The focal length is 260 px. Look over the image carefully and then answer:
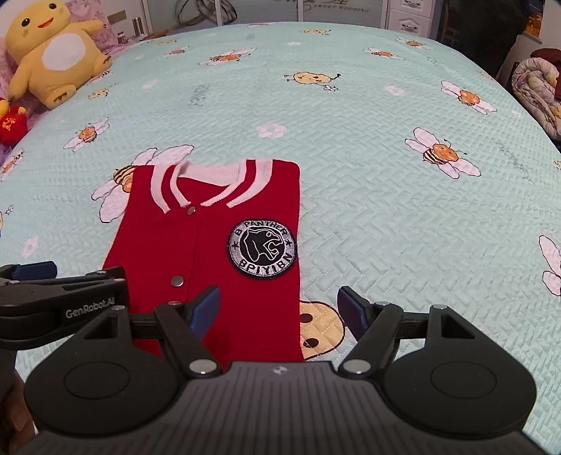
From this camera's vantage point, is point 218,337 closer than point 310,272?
Yes

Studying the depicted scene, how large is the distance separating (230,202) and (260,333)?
0.146m

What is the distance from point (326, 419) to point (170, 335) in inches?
2.05

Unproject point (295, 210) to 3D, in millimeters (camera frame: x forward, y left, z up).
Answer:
(291, -15, 20)

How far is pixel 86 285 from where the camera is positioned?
0.112 meters

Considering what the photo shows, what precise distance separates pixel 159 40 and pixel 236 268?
1.490 metres

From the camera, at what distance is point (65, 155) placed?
0.457m

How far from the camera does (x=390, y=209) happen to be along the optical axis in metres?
0.324

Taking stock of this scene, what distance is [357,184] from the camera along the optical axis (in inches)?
13.88

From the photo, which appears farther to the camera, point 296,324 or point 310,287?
point 310,287

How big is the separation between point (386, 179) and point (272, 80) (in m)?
0.393

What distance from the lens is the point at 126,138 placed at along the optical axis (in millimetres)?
461

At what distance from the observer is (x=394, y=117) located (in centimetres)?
46.1

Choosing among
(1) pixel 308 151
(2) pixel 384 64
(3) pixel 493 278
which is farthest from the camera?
(2) pixel 384 64

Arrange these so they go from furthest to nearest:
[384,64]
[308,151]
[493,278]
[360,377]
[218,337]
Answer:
1. [384,64]
2. [308,151]
3. [493,278]
4. [218,337]
5. [360,377]

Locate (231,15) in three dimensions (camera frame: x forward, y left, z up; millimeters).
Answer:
(1614, 422, 1782)

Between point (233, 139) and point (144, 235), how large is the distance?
23.6 cm

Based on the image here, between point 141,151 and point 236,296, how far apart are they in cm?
36.7

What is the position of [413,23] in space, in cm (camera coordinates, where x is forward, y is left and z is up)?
(143.5, -107.3, 168.0)

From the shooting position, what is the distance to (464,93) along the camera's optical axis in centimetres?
56.4

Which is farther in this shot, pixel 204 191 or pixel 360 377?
pixel 204 191

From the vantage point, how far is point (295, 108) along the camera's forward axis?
47.8cm

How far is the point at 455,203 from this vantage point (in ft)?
1.070
